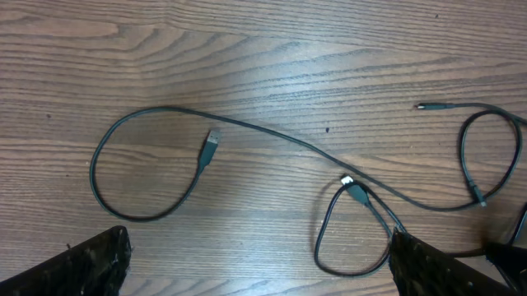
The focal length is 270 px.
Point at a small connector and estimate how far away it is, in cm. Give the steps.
Location: (359, 194)
Edge pixels: (342, 176), (367, 203)
Size in the image = √((367 - 342)² + (203 - 176)²) = 37 px
True size ≈ 4.5 cm
Distance from the camera = focal length × true size / size in the image = 270 × 4.5 / 37 = 32.8 cm
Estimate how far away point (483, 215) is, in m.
0.344
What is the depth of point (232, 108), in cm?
29.2
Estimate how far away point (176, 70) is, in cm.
28.0
